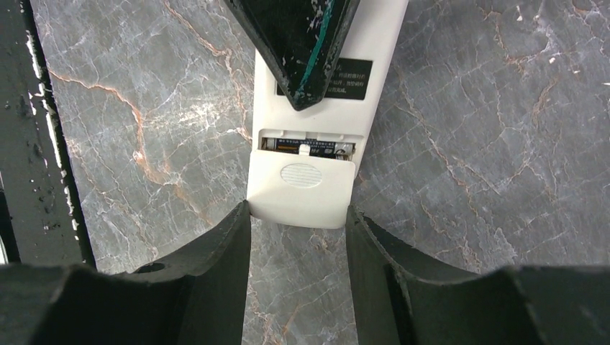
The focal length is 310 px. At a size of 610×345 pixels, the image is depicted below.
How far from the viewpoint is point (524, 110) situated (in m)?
0.184

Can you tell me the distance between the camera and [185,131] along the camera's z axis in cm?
18.9

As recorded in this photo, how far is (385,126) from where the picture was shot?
186 mm

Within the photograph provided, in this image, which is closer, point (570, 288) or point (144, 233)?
point (570, 288)

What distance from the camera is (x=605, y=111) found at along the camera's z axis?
18.3cm

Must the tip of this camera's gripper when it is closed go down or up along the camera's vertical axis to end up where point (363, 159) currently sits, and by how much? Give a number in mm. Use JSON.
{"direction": "up", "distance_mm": 25}

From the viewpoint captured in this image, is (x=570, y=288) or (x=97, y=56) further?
(x=97, y=56)

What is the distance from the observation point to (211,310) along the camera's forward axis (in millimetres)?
75

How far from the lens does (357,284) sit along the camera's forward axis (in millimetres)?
113

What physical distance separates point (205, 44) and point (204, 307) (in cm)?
16.4

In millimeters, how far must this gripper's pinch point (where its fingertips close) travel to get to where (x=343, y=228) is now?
49

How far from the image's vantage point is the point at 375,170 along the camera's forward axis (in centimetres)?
18.7

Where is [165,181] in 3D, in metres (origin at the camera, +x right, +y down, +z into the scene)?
(-0.084, 0.005, 0.190)

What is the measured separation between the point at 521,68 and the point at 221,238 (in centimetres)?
19.6

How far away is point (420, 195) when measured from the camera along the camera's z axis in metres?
0.187

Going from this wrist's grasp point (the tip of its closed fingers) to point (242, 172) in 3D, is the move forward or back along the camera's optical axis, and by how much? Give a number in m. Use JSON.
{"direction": "forward", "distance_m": 0.039}

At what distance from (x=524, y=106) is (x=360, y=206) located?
0.115 meters

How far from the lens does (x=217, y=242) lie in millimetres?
94

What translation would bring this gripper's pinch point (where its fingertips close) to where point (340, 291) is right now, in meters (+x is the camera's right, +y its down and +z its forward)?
(0.024, 0.055, 0.039)

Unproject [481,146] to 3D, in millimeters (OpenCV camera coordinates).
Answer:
(107, -16, 185)

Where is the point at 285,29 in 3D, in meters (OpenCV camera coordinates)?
(-0.006, -0.047, 0.102)

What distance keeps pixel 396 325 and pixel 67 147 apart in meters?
0.213

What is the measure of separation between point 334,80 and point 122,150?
14.2 cm

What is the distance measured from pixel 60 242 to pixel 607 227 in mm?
333
